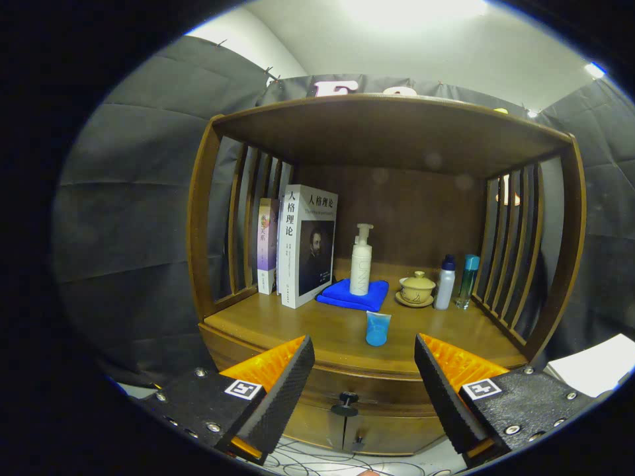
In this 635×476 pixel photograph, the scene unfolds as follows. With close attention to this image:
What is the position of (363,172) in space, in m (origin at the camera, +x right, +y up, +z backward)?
(0.116, 0.204, -0.547)

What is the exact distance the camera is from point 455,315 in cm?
35.1

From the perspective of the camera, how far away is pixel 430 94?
85.3 cm

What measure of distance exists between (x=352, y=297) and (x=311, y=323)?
12.0 centimetres

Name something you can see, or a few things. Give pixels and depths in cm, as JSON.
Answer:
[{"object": "lidded tea bowl", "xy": [416, 288], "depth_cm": 39.7}, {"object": "countertop", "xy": [304, 324], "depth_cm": 34.7}, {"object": "white pump bottle", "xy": [361, 261], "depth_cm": 45.9}, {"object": "small blue cup", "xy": [378, 328], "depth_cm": 28.9}, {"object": "folded blue cloth", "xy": [351, 301], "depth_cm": 42.7}]

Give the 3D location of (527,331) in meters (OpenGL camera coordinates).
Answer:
(1.045, -0.563, -0.603)

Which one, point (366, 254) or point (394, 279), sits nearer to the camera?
point (366, 254)

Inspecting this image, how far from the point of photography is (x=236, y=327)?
12.54 inches

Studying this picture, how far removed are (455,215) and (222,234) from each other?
94.4cm

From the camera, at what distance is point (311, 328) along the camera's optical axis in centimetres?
33.7

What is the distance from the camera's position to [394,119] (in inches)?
9.54

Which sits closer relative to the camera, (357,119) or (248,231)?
(357,119)

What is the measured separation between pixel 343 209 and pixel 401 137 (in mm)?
297

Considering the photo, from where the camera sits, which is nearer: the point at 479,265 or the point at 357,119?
the point at 357,119

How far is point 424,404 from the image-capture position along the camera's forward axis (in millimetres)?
185

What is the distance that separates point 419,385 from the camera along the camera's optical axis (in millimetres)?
186

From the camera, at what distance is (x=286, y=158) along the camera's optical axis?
515 millimetres

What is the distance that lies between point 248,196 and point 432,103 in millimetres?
375
